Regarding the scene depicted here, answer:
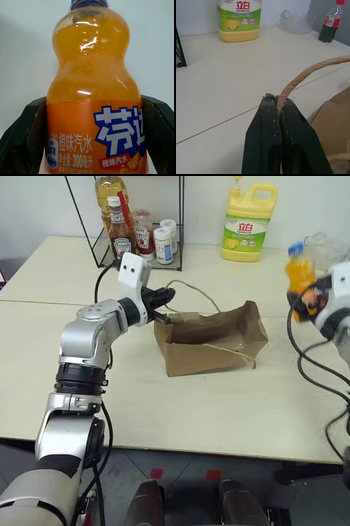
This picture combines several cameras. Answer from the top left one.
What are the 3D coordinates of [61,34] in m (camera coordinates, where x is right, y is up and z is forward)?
(-0.016, 0.033, 0.089)

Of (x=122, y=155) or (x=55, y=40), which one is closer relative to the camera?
(x=122, y=155)

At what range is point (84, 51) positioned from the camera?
0.275 ft

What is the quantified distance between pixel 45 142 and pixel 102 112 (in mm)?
37

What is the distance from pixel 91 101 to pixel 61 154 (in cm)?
2.9

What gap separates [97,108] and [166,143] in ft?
0.11

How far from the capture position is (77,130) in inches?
2.58

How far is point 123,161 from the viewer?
0.07 meters

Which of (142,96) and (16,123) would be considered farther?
(142,96)

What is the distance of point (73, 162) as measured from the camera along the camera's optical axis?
0.06 m

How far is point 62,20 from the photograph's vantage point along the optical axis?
0.306ft

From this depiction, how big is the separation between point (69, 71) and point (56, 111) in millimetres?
23

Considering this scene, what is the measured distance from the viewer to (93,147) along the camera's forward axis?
6.4cm

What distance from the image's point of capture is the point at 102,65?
0.08 m

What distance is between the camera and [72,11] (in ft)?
0.32

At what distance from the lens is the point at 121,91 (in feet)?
0.24

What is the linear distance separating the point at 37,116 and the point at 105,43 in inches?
2.22

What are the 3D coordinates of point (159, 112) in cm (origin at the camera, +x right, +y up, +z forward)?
(3.5, -1.2, 7.1)

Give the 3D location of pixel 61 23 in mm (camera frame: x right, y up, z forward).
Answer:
(-17, 42, 92)

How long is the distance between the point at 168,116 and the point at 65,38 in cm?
7.0
